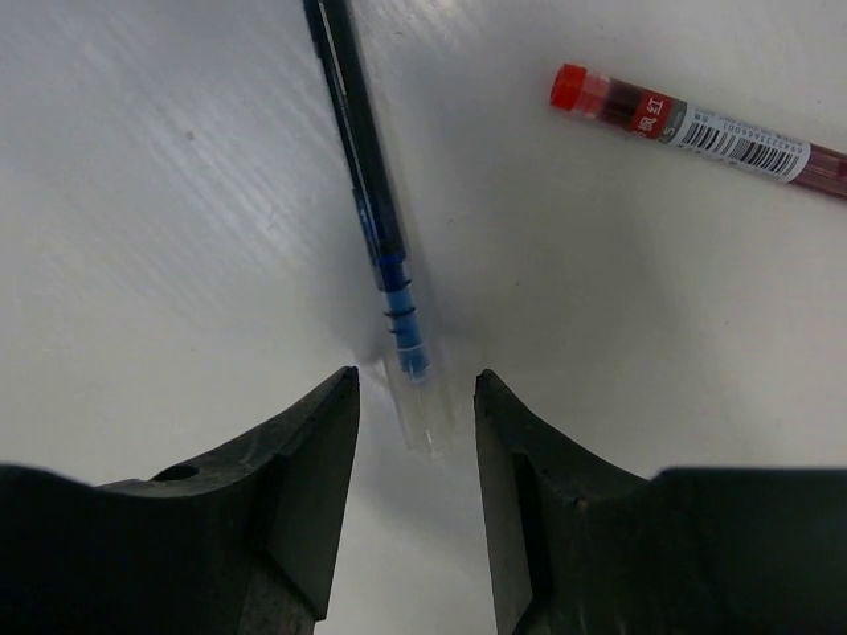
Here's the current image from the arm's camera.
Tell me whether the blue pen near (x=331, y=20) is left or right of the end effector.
left
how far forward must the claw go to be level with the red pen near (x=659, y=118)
approx. 2.5 centimeters
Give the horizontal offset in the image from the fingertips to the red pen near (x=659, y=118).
right by 5.5 centimeters
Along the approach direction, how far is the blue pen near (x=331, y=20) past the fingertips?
approx. 4.0 centimeters
